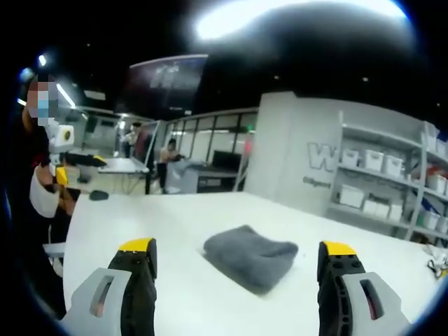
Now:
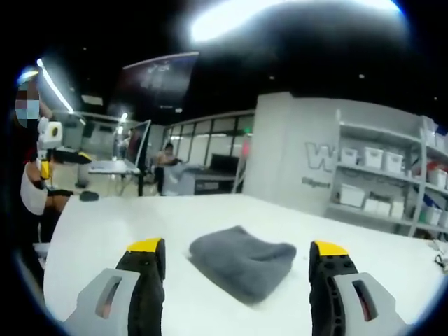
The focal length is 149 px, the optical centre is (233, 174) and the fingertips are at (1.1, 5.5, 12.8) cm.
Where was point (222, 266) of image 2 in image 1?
[235, 261]
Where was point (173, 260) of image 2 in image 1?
[187, 256]
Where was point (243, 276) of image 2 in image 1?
[253, 270]
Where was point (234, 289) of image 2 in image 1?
[246, 281]
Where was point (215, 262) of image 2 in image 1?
[229, 258]
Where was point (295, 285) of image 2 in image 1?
[296, 278]
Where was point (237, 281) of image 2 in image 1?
[248, 275]
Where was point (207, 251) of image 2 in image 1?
[222, 248]
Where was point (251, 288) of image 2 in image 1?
[260, 281]
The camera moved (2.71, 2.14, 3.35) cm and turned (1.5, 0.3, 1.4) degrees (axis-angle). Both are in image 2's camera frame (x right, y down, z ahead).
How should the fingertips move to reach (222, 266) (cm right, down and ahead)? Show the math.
Same point in image 1: (235, 261)
Lens distortion: too large to triangulate
Depth by eye ≈ 24.0 cm
Right of the camera ≈ -2.1 cm
Down from the camera ≈ 17.2 cm
Offset = (right, down, depth) − fingertips = (-2.1, 17.2, 24.0) − (1.1, 5.5, 12.8) = (-3.2, 11.7, 11.2) cm
Between the fingers? no
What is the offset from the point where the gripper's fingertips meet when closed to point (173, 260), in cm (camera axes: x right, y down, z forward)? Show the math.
Same point in image 1: (187, 256)
Lens distortion: too large to triangulate
Depth by eye ≈ 27.5 cm
Right of the camera ≈ -13.6 cm
Down from the camera ≈ 19.3 cm
Offset = (right, down, depth) − fingertips = (-13.6, 19.3, 27.5) − (1.1, 5.5, 12.8) = (-14.7, 13.8, 14.7) cm
Between the fingers? no
